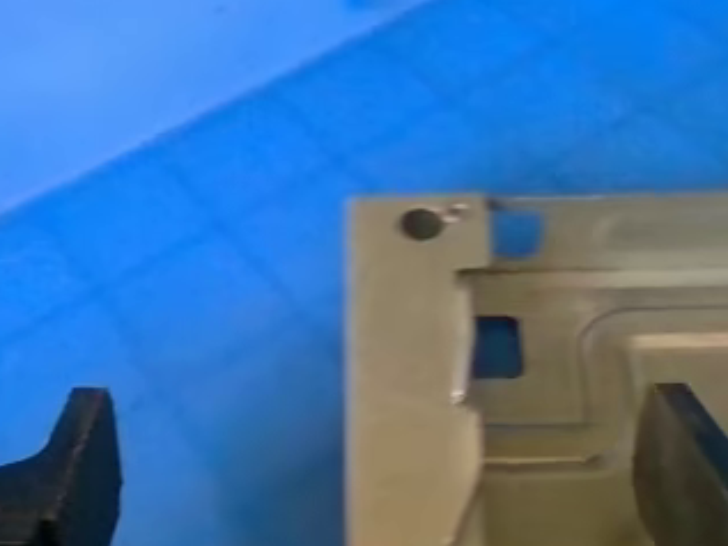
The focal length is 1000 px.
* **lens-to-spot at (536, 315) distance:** 25.2cm
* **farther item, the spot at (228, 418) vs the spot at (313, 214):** the spot at (313, 214)
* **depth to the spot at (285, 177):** 31.0cm
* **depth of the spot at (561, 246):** 25.9cm
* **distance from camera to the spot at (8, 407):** 25.6cm
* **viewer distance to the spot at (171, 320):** 27.3cm
